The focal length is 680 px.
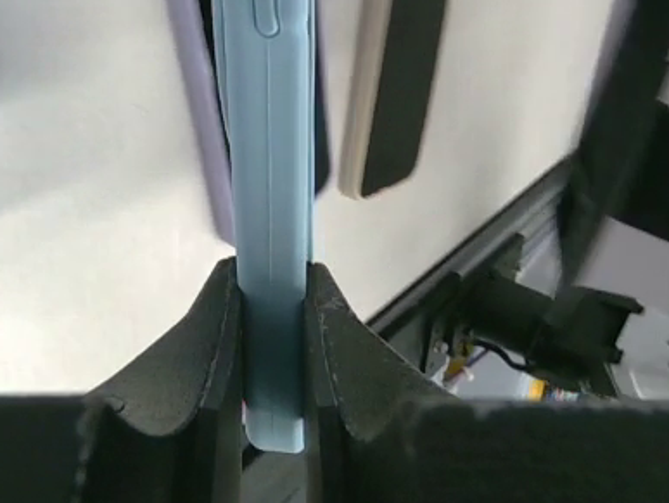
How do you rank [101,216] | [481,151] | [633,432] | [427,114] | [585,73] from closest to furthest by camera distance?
[633,432] → [101,216] → [427,114] → [481,151] → [585,73]

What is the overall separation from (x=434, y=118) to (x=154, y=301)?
24.7 cm

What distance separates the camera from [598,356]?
575 millimetres

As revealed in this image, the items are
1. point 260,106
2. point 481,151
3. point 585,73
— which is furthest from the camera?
point 585,73

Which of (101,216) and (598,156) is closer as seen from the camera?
(598,156)

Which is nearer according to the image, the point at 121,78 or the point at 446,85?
the point at 121,78

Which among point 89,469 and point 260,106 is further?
point 260,106

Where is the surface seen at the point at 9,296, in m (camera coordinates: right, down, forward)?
(-0.117, 0.016, 0.236)

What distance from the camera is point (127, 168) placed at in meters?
0.259

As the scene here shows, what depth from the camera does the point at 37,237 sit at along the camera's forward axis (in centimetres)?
23.6

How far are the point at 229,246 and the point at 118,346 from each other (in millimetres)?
72

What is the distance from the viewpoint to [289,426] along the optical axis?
0.129 metres

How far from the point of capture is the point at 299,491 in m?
0.506

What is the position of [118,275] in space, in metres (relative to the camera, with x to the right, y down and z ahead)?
(-0.090, 0.010, 0.277)

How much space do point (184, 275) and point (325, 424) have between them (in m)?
0.252

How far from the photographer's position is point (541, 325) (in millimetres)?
617

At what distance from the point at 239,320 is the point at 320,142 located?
0.242 meters

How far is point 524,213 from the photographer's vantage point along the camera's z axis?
729 millimetres

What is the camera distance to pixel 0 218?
8.68 inches

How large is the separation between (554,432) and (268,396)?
0.315 feet

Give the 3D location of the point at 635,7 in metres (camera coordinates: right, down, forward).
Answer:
(0.098, -0.079, 0.224)

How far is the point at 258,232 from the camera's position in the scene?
0.371ft

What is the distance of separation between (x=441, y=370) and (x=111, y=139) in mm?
486
